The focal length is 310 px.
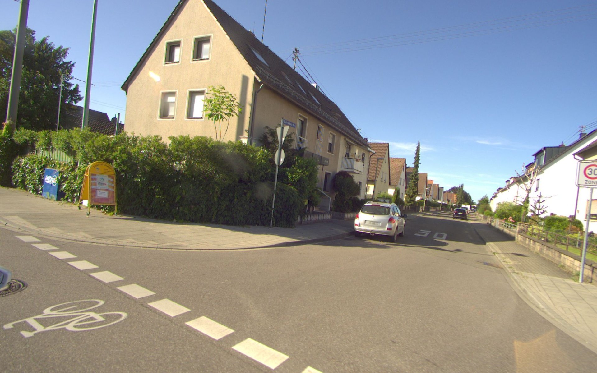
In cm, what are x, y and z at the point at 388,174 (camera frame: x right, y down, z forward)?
(1428, -317, 4924)

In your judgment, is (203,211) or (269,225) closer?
(203,211)

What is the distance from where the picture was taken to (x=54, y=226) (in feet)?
22.9

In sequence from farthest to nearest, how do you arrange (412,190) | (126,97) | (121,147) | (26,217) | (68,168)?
(412,190) → (126,97) → (68,168) → (121,147) → (26,217)

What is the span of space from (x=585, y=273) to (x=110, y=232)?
1211 centimetres

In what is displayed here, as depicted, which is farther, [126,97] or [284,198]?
[126,97]

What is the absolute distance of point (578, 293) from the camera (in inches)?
269

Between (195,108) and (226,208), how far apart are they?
7.74 m

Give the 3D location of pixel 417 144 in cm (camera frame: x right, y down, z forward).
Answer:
(2168, -895, 5642)

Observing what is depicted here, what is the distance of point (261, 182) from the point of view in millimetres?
10854

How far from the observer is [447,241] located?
14.9 metres

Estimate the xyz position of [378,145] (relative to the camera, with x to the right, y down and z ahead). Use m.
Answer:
(11.94, -7.18, 46.69)

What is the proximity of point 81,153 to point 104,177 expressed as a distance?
1456 millimetres

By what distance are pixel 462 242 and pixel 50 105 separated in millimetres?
27247

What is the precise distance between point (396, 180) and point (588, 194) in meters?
35.9

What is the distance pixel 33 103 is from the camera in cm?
1786

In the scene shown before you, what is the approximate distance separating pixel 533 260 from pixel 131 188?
45.0 ft

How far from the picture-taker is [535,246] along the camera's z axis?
543 inches

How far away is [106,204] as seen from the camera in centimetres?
880

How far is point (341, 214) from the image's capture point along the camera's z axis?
18.0 meters

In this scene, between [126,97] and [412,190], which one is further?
[412,190]

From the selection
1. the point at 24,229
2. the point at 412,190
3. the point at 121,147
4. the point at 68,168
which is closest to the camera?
the point at 24,229

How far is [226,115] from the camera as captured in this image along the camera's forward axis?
12.1 meters
